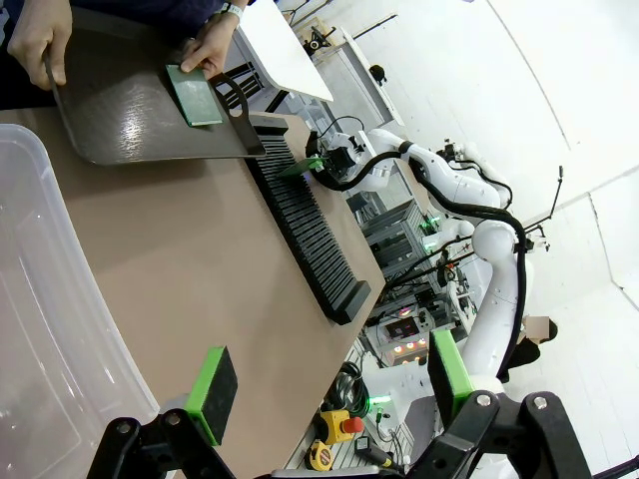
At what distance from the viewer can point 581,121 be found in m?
3.25

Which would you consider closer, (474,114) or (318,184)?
(318,184)

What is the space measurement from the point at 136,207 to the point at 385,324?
104.92 inches

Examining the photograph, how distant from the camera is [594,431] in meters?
2.39

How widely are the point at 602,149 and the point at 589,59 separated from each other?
108.0 centimetres

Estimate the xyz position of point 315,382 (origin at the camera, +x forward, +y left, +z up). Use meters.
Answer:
(0.623, 0.008, -0.249)

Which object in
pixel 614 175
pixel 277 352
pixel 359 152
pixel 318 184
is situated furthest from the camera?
pixel 614 175

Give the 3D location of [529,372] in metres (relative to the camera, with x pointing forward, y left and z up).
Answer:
(3.531, -2.438, -1.484)

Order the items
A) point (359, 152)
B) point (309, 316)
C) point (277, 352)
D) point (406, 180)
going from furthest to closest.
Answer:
point (406, 180), point (359, 152), point (309, 316), point (277, 352)

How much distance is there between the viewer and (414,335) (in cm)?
283.2

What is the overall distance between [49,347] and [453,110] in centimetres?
436.5

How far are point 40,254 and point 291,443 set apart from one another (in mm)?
439

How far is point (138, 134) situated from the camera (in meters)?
0.42

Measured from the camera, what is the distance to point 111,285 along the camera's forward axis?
36.8 cm

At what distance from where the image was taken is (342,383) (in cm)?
92.1

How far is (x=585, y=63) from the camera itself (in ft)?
9.74

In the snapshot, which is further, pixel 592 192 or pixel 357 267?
pixel 592 192

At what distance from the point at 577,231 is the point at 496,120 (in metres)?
1.72

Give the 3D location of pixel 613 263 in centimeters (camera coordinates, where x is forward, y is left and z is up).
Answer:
(356.5, -379.0, -24.5)

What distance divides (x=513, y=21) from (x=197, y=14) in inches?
164.38

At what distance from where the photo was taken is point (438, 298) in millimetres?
2680

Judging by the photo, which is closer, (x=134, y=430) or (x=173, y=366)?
(x=134, y=430)

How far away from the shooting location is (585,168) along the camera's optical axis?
11.187ft
